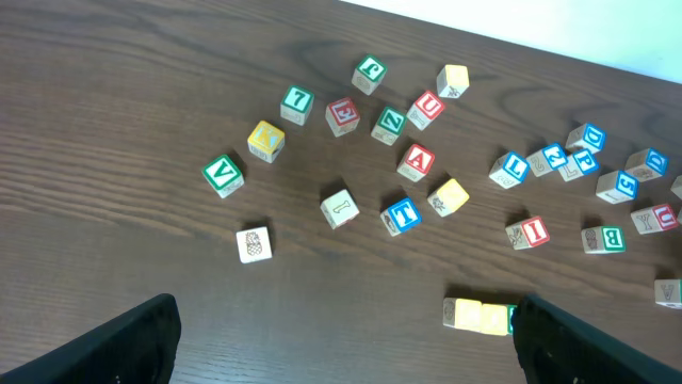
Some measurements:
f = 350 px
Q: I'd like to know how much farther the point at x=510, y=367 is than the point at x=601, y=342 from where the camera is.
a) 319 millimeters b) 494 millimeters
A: a)
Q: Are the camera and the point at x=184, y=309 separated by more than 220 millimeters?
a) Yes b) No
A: a)
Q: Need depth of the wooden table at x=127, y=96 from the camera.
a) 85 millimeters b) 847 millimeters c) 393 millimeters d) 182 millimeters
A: c)
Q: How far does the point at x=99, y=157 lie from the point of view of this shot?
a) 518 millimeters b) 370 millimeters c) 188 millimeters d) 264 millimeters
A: b)
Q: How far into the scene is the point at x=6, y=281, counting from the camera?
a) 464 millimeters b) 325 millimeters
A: b)
